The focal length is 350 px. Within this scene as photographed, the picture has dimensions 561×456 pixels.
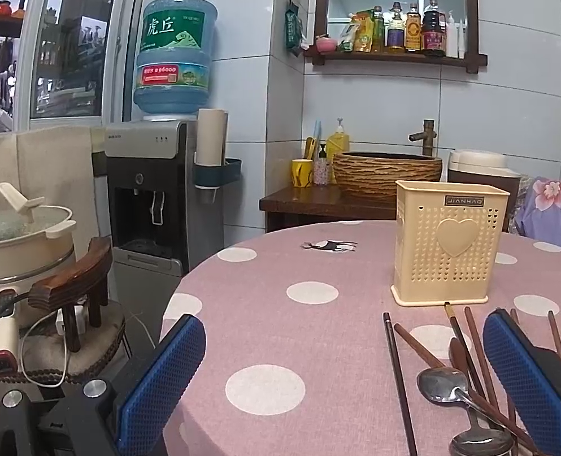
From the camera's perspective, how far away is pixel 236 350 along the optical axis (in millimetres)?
347

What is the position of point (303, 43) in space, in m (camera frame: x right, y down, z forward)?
(0.062, -0.690, 1.169)

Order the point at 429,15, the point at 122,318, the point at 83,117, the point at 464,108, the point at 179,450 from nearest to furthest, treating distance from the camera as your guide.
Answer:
the point at 179,450 < the point at 122,318 < the point at 83,117 < the point at 429,15 < the point at 464,108

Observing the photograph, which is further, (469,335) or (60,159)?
(60,159)

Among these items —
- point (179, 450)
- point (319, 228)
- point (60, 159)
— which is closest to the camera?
point (179, 450)

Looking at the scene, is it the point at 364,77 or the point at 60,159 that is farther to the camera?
the point at 364,77

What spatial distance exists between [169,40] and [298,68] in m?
0.61

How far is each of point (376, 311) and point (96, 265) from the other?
0.45m

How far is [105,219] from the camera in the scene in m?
1.10

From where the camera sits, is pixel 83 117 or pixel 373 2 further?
pixel 373 2

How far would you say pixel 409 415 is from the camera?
0.787ft

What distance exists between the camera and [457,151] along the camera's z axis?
0.93 meters

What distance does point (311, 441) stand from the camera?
22.5cm

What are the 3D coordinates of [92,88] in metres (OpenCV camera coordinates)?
(-0.693, -0.476, 1.038)

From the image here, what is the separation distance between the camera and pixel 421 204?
38.3 centimetres

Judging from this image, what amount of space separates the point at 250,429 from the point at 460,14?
63.46 inches

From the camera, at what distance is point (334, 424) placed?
24.2 cm

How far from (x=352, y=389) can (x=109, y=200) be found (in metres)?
1.06

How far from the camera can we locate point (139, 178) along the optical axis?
40.05 inches

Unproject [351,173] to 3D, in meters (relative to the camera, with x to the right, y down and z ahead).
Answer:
(0.226, -0.175, 1.083)

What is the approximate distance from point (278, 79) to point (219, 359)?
1077 millimetres

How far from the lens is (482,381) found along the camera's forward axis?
10.33 inches

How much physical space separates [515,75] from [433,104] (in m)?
0.41
